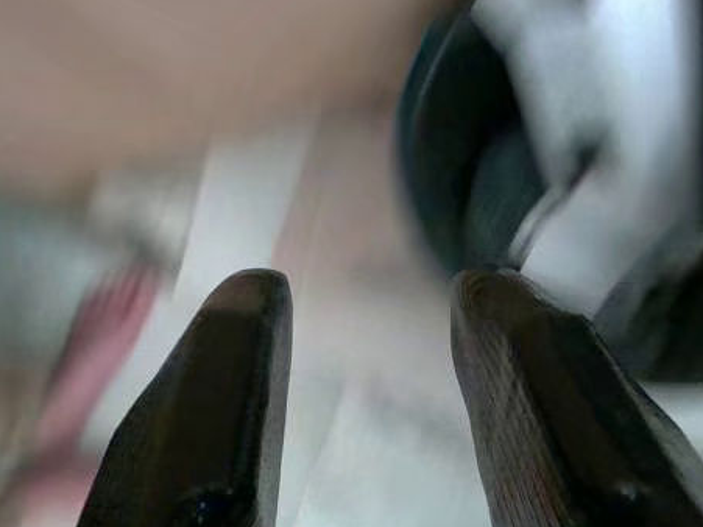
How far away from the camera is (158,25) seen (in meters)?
0.381

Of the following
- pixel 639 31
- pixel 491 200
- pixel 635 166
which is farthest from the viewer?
pixel 491 200

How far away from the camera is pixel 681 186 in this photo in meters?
0.500

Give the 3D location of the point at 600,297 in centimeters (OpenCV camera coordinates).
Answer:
(21.1, 2.8, 53.5)

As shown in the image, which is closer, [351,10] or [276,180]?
[351,10]

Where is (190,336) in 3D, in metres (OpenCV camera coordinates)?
(-0.019, 0.009, 0.074)

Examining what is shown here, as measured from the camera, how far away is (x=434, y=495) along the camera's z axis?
64.8 centimetres

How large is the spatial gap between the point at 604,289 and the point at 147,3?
416mm

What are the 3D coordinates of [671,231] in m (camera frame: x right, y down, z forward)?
(0.263, -0.027, 0.520)

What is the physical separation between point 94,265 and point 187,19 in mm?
485

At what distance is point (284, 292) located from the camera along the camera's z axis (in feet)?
0.297

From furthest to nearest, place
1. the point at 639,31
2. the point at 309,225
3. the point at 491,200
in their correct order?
the point at 309,225
the point at 491,200
the point at 639,31

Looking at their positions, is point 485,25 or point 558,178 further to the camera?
point 558,178

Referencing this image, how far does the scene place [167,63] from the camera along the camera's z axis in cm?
43.4

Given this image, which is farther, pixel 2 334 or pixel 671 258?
pixel 2 334

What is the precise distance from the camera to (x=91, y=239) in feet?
2.576

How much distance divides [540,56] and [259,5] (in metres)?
0.192

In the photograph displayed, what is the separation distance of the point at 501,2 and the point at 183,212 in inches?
18.93

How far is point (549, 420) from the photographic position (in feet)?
0.209

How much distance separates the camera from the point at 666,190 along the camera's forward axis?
50.0 cm

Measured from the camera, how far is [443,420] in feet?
2.129

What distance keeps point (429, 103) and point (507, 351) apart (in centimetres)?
34.4

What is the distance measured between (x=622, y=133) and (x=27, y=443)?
0.659 metres
